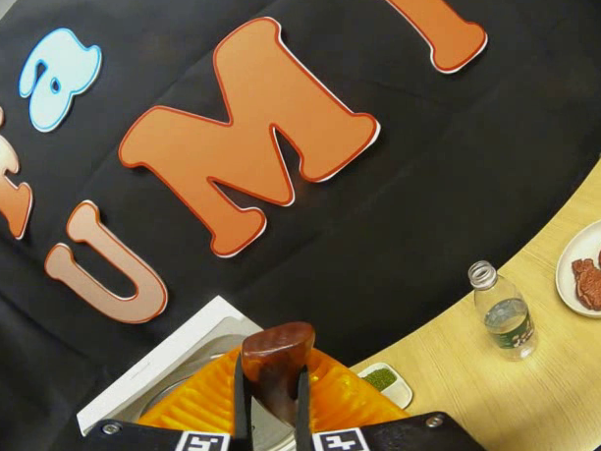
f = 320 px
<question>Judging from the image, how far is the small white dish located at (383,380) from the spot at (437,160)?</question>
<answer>46.3 cm</answer>
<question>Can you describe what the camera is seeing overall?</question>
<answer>A gripper with orange fingers is holding a reddish-brown object above a table with a light wood surface and a large black covering. Large orange and pinkish letters and a light blue one lie on the black area. Around them are a clear bottle, a small white dish with something green in it, a plate with brown food-like pieces, and a white-edged container partly hidden by the gripper.</answer>
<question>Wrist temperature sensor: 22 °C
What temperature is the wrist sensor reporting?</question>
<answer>The wrist sensor is reporting 22 °C.</answer>
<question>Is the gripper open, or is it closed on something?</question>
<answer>Closed on a reddish-brown object</answer>
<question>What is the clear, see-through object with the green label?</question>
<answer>It is a plastic bottle.</answer>
